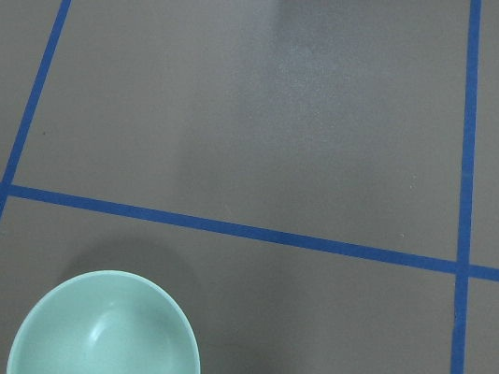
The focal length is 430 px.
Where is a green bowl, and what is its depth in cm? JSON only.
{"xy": [103, 328], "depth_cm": 34.9}
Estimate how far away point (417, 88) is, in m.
0.391
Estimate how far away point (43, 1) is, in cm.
43.6
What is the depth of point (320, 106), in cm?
39.3
